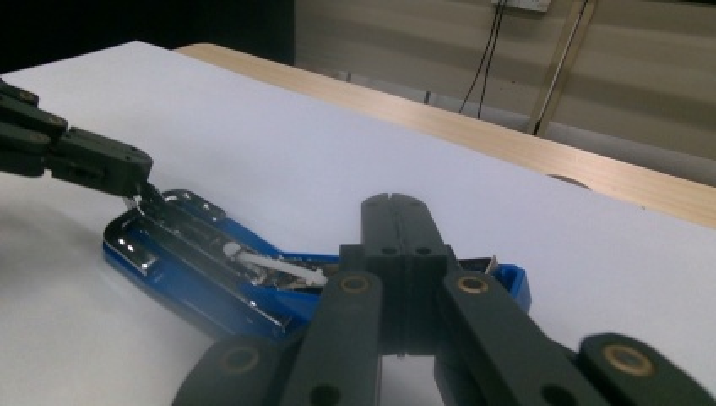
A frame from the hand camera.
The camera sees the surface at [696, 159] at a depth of 44.4 inches.
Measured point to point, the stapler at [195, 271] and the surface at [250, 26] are 41.4 inches apart.
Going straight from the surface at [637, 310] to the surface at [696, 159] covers 51.9 inches.
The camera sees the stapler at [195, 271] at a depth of 6.8 inches.
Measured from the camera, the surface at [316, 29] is 60.3 inches away.
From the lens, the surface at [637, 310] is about 7.3 inches away.
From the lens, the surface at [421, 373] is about 6.2 inches away.
